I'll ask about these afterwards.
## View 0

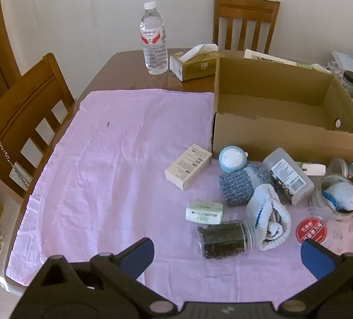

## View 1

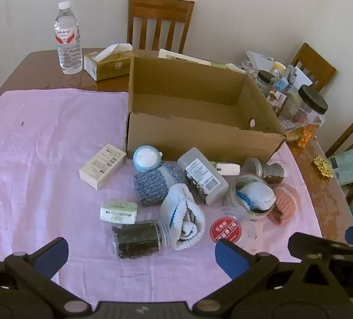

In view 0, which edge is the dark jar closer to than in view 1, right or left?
right
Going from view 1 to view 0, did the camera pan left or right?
left
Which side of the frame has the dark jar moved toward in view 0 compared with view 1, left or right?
right
